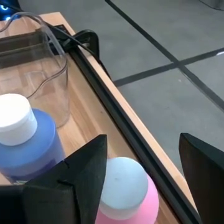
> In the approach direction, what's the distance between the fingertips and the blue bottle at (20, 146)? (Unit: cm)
2.0cm
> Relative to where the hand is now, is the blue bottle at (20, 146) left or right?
left
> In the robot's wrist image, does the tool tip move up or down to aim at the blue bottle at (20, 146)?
down
